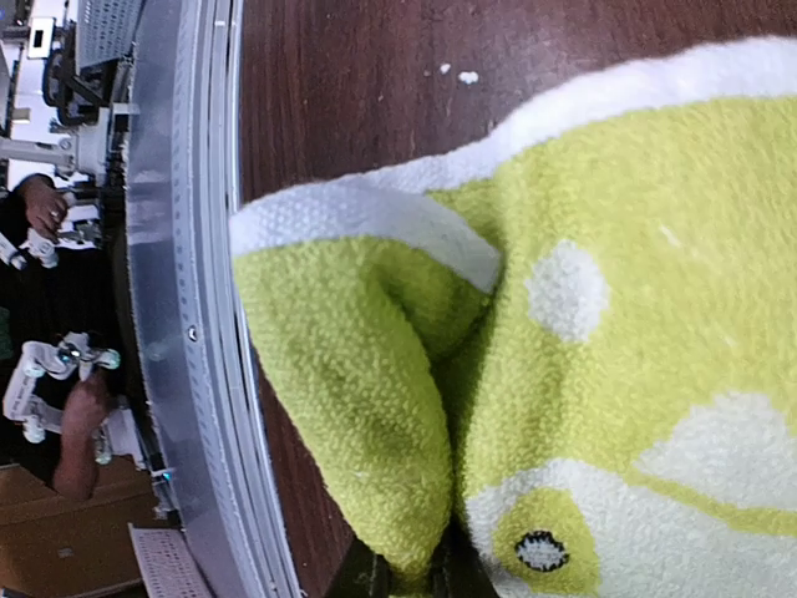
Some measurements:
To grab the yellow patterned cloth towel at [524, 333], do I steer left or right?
right
